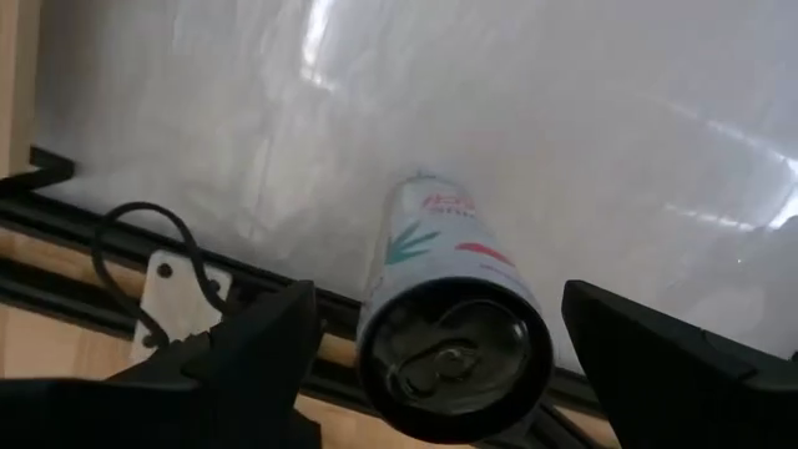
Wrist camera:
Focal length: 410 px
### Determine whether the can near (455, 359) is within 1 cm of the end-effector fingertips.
no

